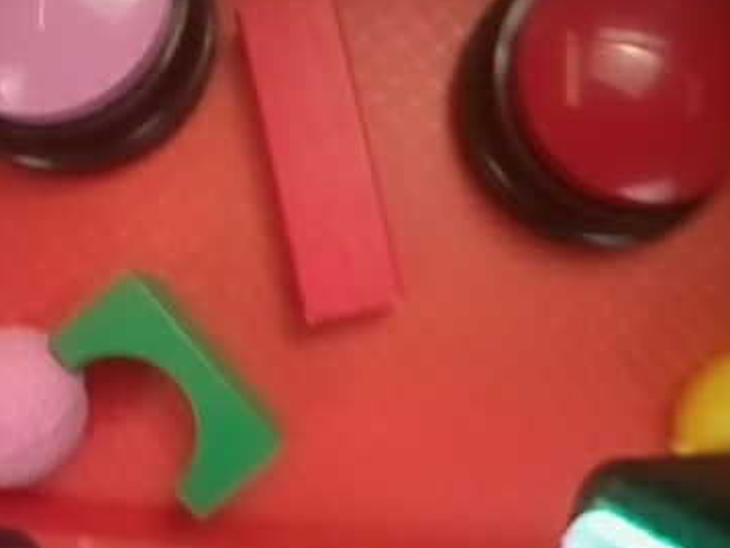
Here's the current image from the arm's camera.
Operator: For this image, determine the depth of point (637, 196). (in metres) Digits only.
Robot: 0.181
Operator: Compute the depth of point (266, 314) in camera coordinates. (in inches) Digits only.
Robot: 7.7
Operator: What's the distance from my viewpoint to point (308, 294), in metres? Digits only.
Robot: 0.184
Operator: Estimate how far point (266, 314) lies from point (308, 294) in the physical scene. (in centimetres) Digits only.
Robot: 2.0
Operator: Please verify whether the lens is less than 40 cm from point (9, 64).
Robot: Yes.
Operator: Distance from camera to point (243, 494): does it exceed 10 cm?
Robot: Yes.
